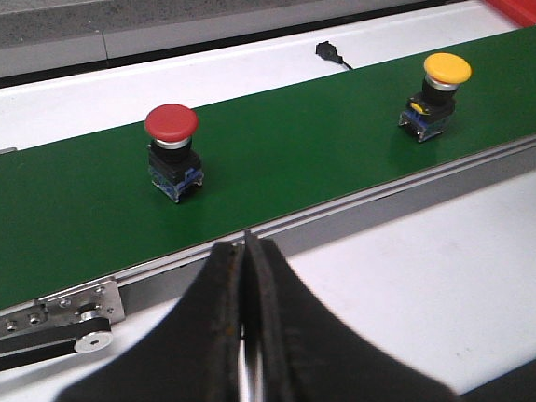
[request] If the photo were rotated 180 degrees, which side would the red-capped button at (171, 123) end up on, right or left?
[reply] Right
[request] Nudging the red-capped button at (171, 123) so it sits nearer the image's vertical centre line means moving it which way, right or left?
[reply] Right
